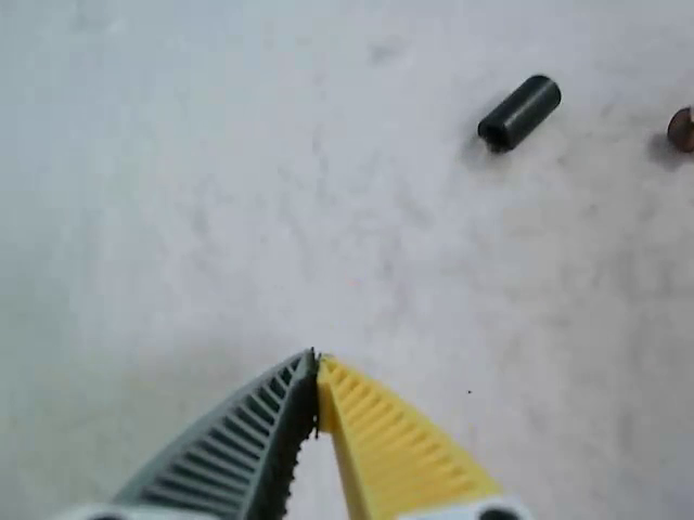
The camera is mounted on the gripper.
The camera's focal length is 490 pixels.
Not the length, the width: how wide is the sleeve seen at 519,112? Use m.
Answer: 0.017 m
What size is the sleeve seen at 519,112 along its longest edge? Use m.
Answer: 0.036 m
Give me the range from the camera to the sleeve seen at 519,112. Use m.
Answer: 0.195 m
